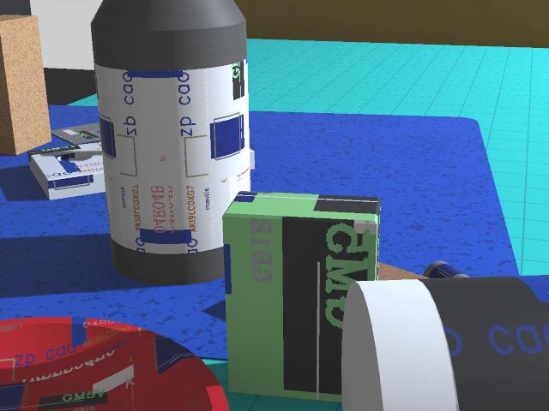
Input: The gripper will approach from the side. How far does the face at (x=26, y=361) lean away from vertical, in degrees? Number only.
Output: 57
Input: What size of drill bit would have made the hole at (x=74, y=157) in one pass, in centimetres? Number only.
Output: 2.1
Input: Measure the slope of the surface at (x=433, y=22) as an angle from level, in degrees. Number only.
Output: 90
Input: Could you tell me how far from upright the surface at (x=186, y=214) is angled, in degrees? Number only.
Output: 0
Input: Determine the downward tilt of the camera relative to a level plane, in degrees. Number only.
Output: 20
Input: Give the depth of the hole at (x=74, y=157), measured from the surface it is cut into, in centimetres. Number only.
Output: 0.3
